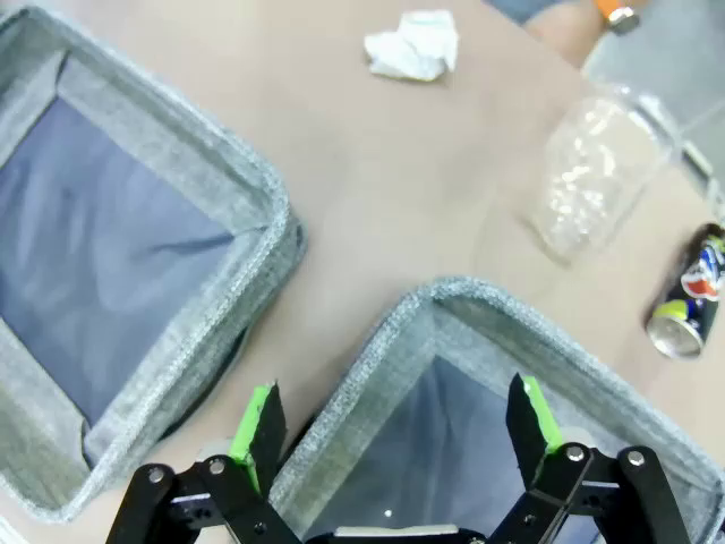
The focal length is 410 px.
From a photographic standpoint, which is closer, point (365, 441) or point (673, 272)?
point (365, 441)

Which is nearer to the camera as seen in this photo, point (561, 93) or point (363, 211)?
point (363, 211)

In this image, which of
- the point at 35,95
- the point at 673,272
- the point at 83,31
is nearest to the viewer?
the point at 83,31

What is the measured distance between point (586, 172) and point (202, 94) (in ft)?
0.89

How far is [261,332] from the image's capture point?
24.4cm

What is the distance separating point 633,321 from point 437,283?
209mm

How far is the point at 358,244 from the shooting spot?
0.844ft

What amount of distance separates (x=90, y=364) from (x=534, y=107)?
0.37 m

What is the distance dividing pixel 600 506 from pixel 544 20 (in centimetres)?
46.0

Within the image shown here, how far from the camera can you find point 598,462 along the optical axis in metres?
0.09

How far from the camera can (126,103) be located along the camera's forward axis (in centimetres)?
24.3

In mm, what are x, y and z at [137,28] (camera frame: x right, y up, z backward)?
(-184, 208, -264)

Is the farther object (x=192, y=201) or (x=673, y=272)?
(x=673, y=272)

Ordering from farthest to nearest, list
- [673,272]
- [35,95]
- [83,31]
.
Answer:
[673,272] > [35,95] > [83,31]

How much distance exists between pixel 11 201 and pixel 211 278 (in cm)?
18.5

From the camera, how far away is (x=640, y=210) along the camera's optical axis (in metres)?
0.28

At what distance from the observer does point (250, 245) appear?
0.24m

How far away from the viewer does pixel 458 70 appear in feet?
0.92

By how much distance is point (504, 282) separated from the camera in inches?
10.35

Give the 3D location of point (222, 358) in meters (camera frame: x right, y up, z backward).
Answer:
(-0.073, -0.042, -0.211)

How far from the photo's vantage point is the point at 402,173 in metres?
0.27

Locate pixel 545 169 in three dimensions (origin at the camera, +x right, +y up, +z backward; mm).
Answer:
(135, 81, -275)

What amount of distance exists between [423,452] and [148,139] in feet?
0.88
